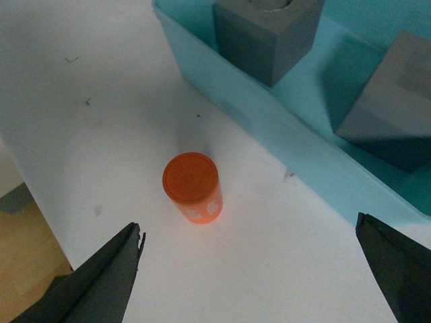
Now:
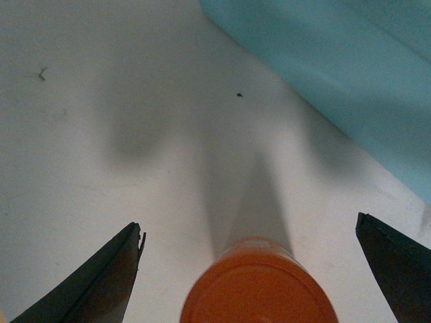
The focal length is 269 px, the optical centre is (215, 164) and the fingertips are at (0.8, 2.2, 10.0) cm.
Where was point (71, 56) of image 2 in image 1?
[105, 93]
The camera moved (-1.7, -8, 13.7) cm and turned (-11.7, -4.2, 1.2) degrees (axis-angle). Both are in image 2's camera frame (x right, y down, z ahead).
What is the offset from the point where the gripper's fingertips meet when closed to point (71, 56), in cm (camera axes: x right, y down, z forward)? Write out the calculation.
Match in image 1: (105, 93)
Lens distortion: small
With the camera's turn undone = (105, 93) rotated by (11.7, 4.2, -1.2) degrees = (118, 35)
Parallax in x = 118 - 71 = 47 px
Pixels from centre = 118 - 215 = -97 px
Depth = (focal length * move right - pixels from centre * move ahead) / parallax = (269 * (-1.7) - (-97) * 13.7) / 47 = (-457.3 - (-1328.9)) / 47 = 871.6 / 47 = 18.5 cm
Right of the camera ≈ -10.0 cm
Down from the camera ≈ -7.6 cm
From the fingertips = (right, down, depth) - fingertips = (-10.0, -7.6, 18.5) - (0.8, 2.2, 10.0) = (-10.8, -9.8, 8.5) cm
Between the fingers? no
